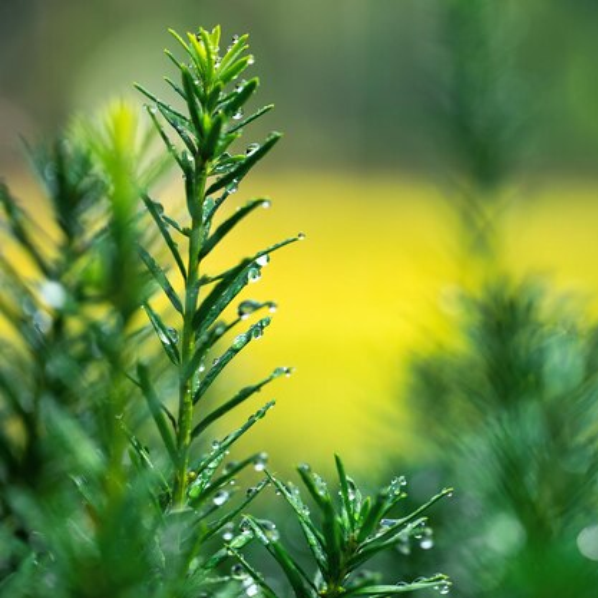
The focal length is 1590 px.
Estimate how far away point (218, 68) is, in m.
0.358
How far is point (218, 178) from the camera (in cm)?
35.0
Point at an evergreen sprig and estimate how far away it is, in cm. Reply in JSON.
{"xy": [202, 234], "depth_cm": 34.6}
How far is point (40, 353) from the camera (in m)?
0.424
